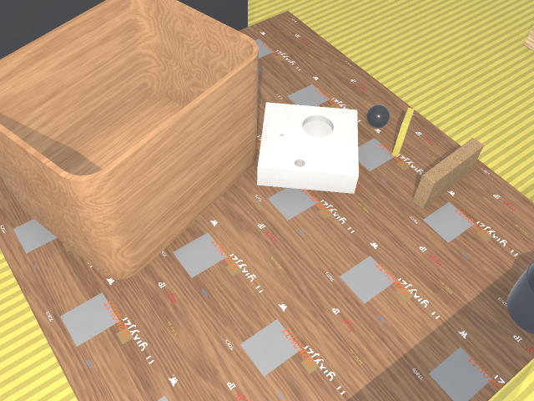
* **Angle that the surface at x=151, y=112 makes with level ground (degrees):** 0
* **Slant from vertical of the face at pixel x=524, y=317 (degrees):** 3
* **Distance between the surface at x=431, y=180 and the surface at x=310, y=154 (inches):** 7
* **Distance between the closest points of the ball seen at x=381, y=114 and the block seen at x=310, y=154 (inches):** 1
